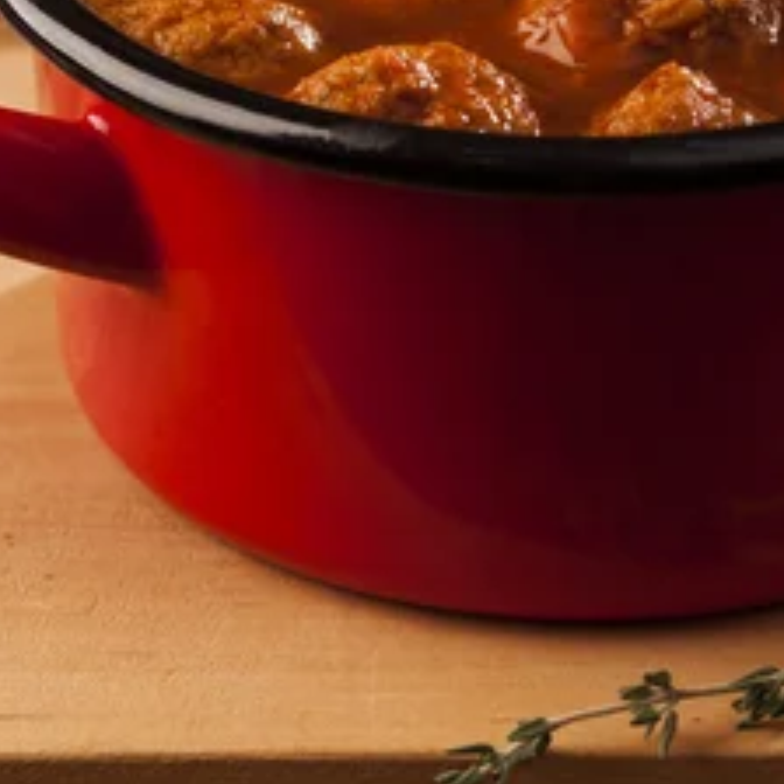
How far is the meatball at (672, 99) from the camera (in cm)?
69.1
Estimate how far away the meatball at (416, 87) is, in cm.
69.2
